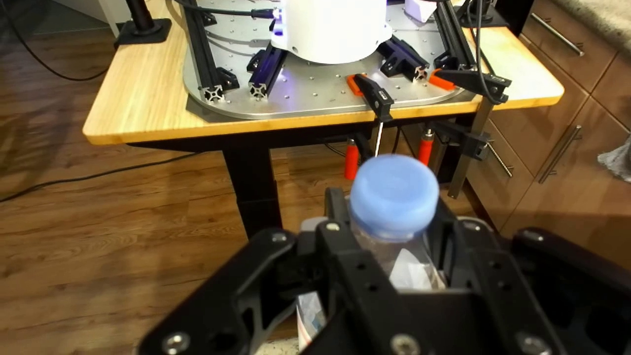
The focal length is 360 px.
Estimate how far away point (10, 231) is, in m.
1.445
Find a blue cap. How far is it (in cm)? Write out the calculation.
Pixel: (395, 185)
Edge pixels: (351, 187), (436, 208)
Size in pixels = √((436 − 351)² + (208 − 187)²) = 88 px
Physical size ≈ 3.4 cm
Depth = focal length × physical size / size in pixels = 360 × 3.4 / 88 = 13.9 cm
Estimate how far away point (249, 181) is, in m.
0.659
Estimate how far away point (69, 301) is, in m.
1.255
